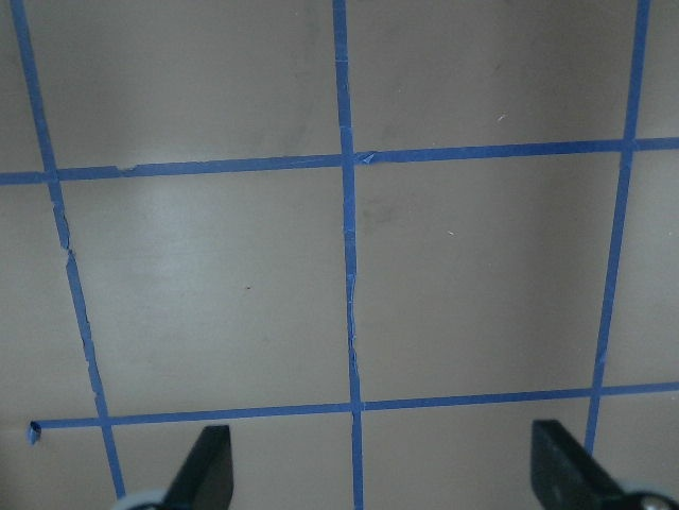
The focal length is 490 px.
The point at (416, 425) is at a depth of 18.9 in.
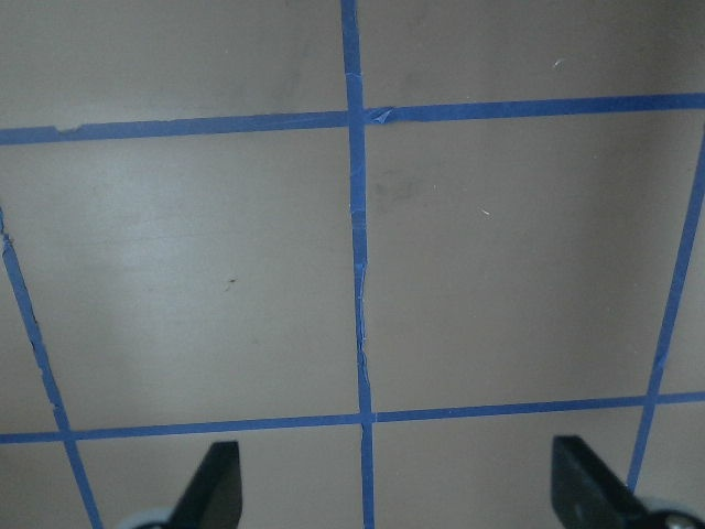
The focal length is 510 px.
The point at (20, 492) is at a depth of 16.9 in.
